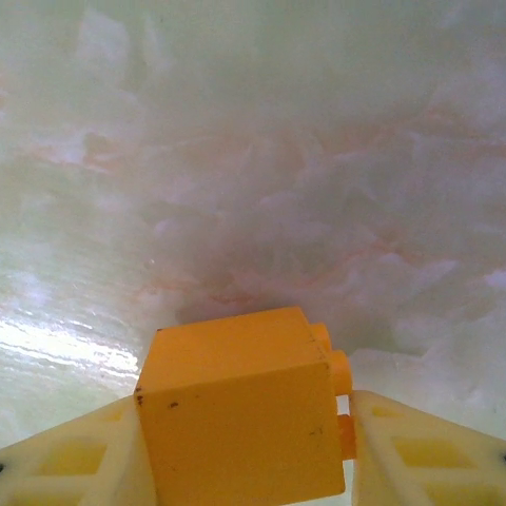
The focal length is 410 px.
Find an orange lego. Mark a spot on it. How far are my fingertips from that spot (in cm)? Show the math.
Where the fingertips would meet: at (252, 414), depth ≈ 9.3 cm
Orange lego: at (235, 394), depth ≈ 7.9 cm
Forward = object depth − fingertip depth = 7.9 − 9.3 = -1.4 cm
Right of the fingertips ≈ -0.3 cm
Down from the fingertips ≈ -0.9 cm
Total distance = √(forward² + right² + down²) = √((-1.4)² + (-0.3)² + (-0.9)²) = 1.7 cm
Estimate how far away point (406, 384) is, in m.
0.120
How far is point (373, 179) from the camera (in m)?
0.108
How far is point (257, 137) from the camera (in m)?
0.105
